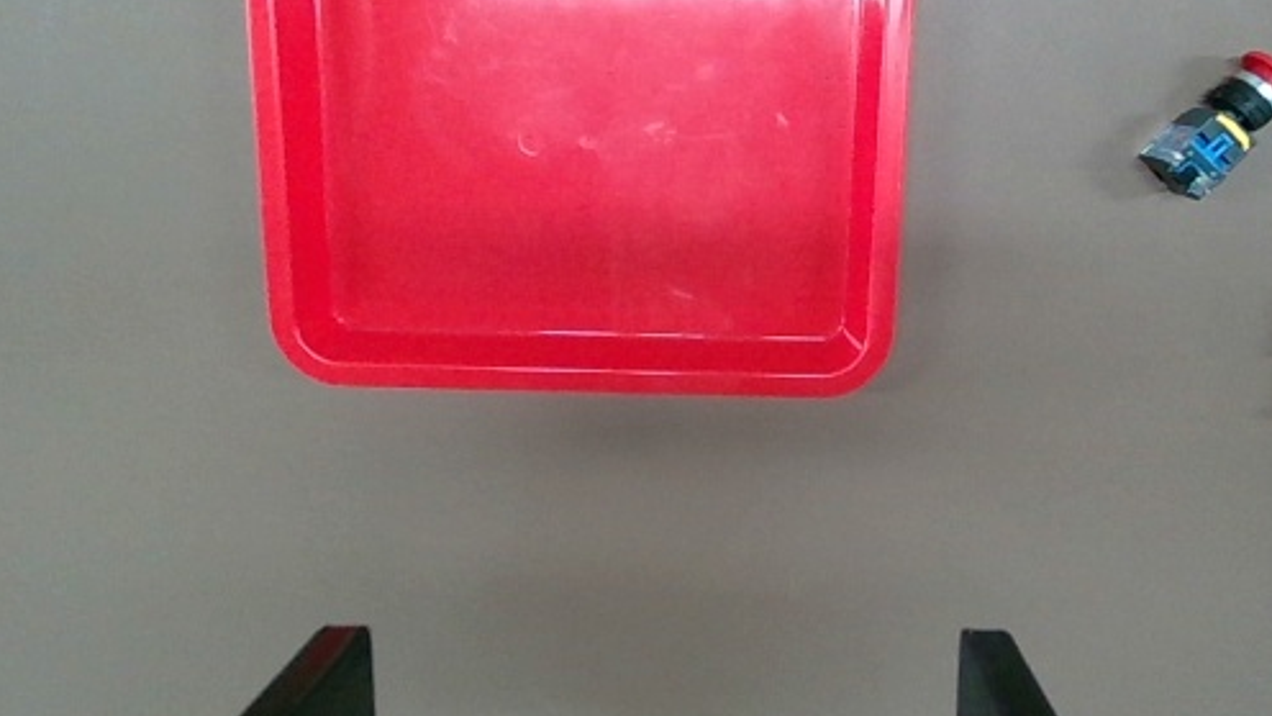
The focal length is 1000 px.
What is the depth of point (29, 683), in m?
0.597
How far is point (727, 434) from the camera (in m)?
0.570
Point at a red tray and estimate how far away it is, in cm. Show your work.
Position in the image: (583, 116)
Edge pixels: (257, 124), (904, 140)
Size in the image = √((904 − 257)² + (140 − 124)²) = 647 px
Physical size ≈ 32.9 cm
Depth = focal length × physical size ÷ size in the image = 1000 × 32.9 ÷ 647 = 50.9 cm
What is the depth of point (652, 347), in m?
0.548
